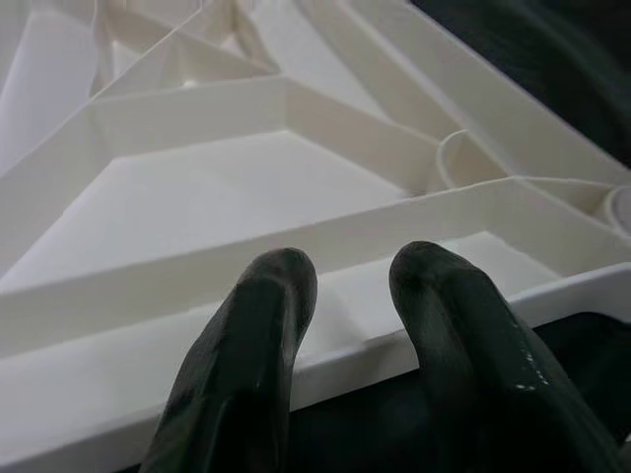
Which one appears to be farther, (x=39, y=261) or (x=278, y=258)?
(x=39, y=261)

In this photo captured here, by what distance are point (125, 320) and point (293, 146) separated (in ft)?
0.391

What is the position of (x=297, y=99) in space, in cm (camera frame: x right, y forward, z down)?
(-1.1, 20.7, -7.1)

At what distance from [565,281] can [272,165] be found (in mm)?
133

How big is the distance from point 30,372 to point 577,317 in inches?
7.38

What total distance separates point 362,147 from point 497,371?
156 mm

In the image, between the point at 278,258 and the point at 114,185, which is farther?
the point at 114,185

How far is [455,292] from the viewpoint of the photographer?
0.229 ft

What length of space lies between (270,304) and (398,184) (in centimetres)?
13.8

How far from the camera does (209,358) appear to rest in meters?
0.060

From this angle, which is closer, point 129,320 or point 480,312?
point 480,312

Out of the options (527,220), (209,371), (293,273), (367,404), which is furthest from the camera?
(527,220)

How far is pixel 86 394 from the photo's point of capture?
11.5 centimetres

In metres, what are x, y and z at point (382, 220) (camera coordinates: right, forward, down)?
(0.024, 0.154, -0.006)

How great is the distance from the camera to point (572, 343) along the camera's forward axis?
0.149 metres

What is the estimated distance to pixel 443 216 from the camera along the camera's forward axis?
6.57 inches

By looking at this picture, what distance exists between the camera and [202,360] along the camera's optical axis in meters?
0.061

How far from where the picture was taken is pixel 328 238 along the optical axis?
147 mm

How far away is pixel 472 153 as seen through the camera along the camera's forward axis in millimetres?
202

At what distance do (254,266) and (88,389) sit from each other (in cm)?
7.2

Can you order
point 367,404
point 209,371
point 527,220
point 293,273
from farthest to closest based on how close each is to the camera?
point 527,220 → point 367,404 → point 293,273 → point 209,371

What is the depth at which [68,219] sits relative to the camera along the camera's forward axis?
0.527 feet

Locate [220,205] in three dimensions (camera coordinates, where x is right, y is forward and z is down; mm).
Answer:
(-42, 174, -13)
